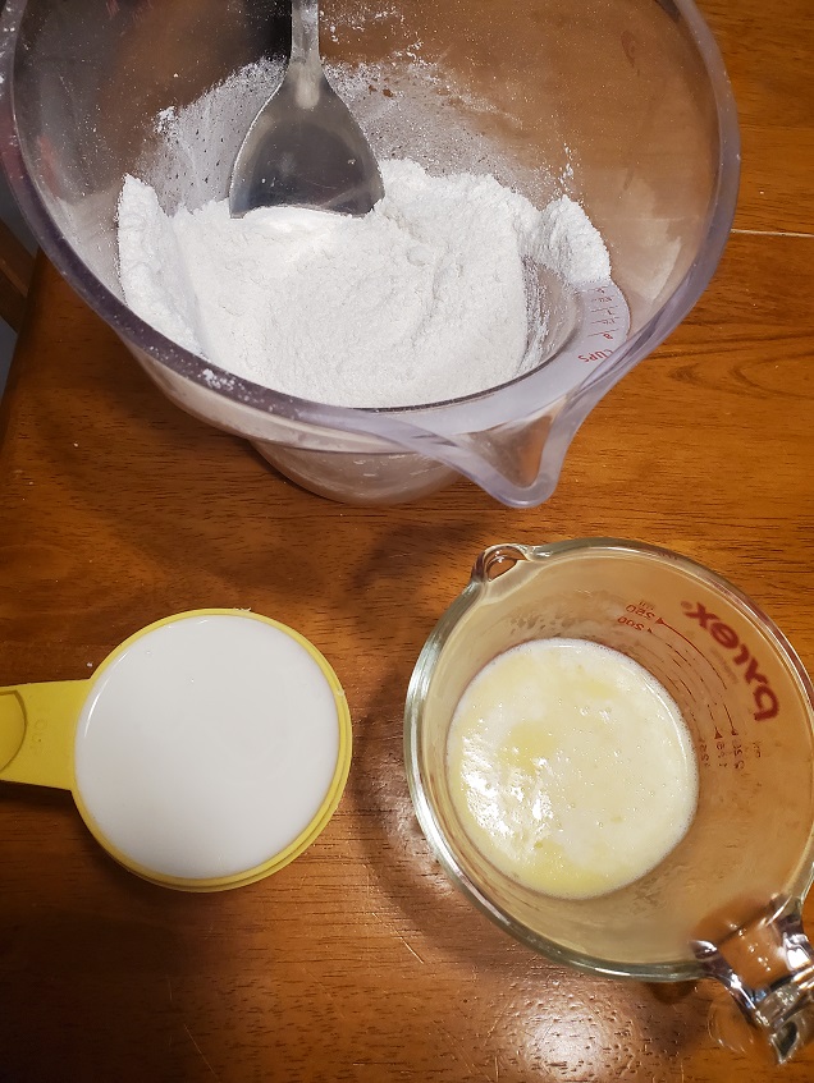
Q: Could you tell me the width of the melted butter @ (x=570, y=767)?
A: 73 mm
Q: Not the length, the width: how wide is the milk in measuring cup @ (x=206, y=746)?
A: 79 mm
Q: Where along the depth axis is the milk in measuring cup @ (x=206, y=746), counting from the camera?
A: 345 mm
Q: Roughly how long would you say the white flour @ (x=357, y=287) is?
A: 145 mm
